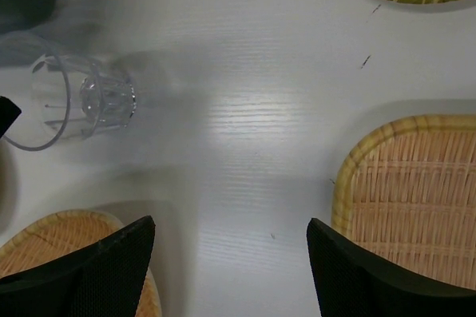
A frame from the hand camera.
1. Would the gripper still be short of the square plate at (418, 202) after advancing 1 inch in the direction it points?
yes
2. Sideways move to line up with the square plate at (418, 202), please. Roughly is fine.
right: 5 inches
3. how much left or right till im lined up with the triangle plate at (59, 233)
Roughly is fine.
left: 7 inches
